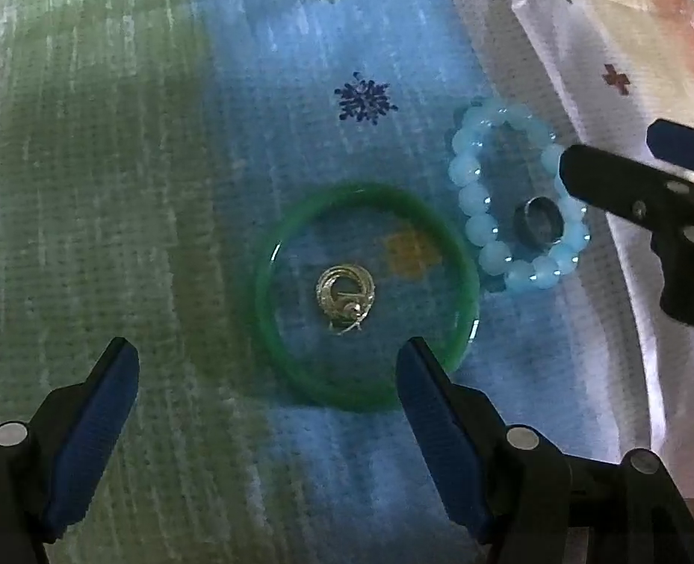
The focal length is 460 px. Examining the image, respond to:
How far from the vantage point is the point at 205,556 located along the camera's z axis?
113mm

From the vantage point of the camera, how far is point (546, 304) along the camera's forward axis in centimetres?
15.7

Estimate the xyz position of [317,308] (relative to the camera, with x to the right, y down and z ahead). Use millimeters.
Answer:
(-9, 8, 142)

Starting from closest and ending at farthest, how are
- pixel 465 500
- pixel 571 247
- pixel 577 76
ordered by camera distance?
pixel 465 500 < pixel 571 247 < pixel 577 76

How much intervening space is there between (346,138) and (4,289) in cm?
12.7

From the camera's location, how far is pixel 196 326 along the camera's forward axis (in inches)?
5.15

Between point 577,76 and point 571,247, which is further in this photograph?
point 577,76

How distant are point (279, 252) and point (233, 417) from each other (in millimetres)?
53

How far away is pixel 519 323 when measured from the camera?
0.502 ft

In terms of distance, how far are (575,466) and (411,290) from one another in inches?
3.19

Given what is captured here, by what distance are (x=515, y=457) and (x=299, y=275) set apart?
87 millimetres

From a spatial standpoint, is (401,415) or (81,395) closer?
(81,395)

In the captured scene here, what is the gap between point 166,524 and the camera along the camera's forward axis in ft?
0.368

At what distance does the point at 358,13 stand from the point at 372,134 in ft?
0.194

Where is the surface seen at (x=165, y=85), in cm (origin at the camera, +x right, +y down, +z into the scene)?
(-6.4, -7.1, 14.5)

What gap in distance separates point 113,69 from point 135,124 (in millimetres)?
28

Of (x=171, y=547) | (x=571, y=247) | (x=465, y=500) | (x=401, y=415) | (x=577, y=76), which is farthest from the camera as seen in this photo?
(x=577, y=76)

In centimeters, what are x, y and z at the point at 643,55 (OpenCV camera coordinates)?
(18.3, -12.3, 20.6)

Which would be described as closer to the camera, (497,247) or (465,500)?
(465,500)

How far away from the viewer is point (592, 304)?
0.527 ft

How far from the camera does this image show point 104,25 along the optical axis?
0.476ft

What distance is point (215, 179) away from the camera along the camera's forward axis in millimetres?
143

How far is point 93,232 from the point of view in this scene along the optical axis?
12.9cm
